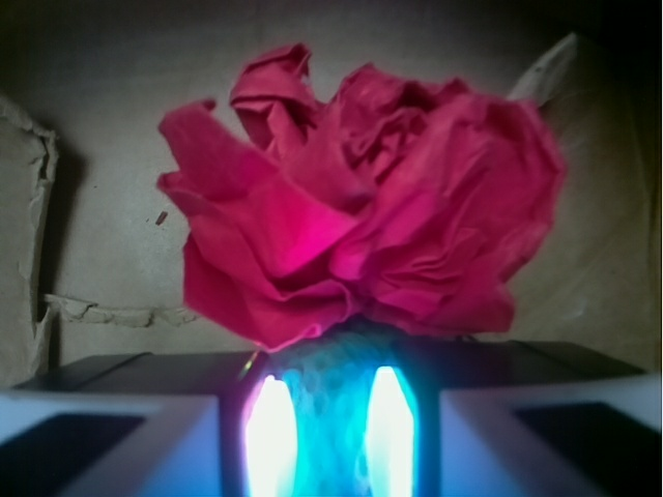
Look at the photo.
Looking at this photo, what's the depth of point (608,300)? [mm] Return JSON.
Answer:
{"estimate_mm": 77}
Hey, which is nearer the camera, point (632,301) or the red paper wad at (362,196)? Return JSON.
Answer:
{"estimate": "red paper wad at (362,196)"}
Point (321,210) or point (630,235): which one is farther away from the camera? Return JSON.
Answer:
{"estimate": "point (630,235)"}
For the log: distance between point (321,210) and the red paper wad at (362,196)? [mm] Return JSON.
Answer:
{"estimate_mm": 5}
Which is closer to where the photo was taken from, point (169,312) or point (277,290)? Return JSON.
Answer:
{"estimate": "point (277,290)"}
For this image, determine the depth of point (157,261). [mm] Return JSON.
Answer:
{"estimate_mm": 83}
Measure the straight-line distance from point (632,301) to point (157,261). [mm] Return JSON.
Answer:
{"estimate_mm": 117}
